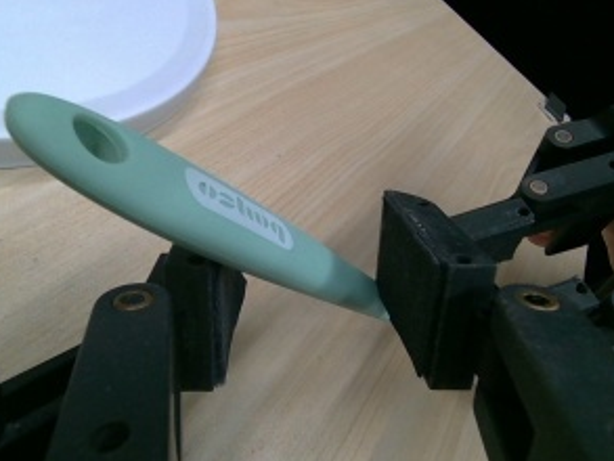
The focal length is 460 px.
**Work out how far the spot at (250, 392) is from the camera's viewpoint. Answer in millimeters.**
about 131 millimetres

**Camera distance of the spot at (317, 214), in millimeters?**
about 187 millimetres

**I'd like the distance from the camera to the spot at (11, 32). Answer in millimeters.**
about 141 millimetres

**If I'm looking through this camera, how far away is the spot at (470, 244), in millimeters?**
about 84 millimetres

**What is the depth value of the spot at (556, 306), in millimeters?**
about 73 millimetres

